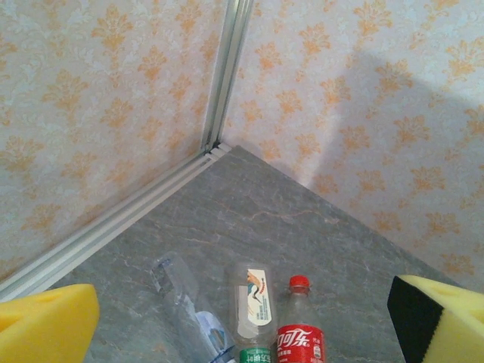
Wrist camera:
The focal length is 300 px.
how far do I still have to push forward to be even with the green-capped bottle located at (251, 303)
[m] 0.215
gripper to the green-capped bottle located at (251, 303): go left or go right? right
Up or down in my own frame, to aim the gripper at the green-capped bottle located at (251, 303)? down
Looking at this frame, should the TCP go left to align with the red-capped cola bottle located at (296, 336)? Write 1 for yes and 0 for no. 0
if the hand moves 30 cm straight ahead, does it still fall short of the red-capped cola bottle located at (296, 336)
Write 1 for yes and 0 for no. 0
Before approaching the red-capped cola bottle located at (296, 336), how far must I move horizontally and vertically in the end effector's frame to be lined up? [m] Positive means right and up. 0.071, -0.270
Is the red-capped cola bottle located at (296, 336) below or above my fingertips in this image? below
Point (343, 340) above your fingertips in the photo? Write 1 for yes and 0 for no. 0
